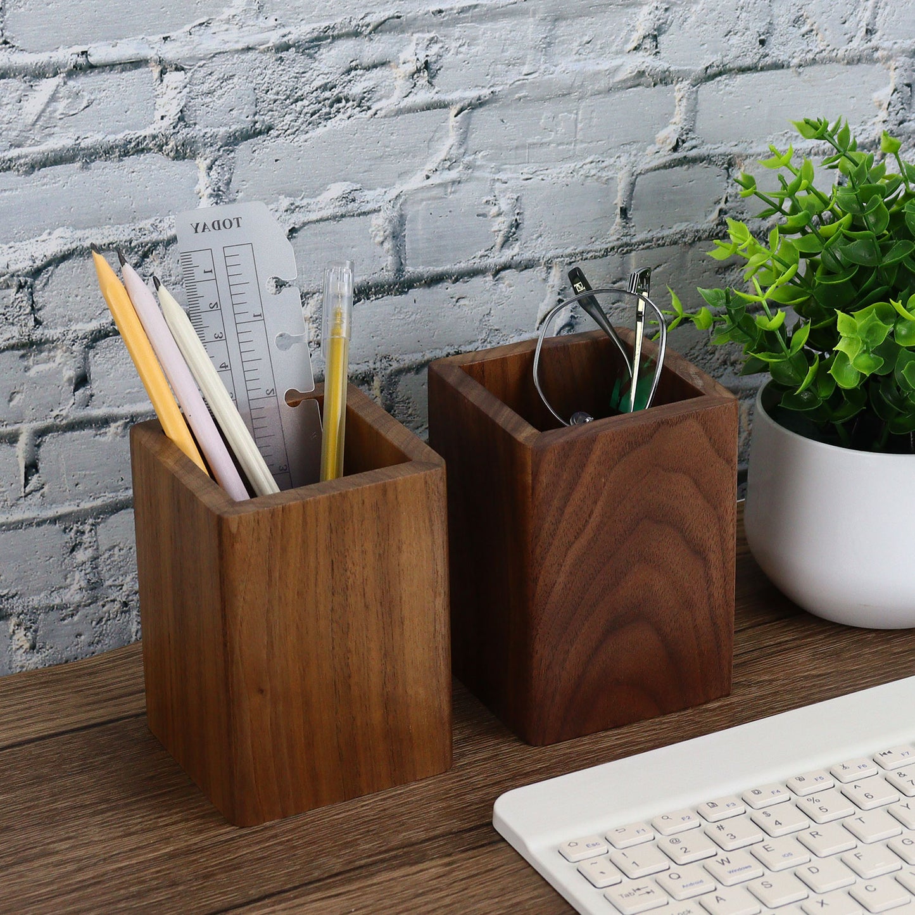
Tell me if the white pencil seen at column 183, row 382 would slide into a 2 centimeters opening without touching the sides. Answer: Yep
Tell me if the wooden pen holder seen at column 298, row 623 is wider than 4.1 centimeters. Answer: Yep
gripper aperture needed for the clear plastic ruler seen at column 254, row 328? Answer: 3.3 centimeters
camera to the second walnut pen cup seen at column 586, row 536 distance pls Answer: 60.3 centimeters
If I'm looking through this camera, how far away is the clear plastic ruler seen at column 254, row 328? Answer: 60.6 centimeters
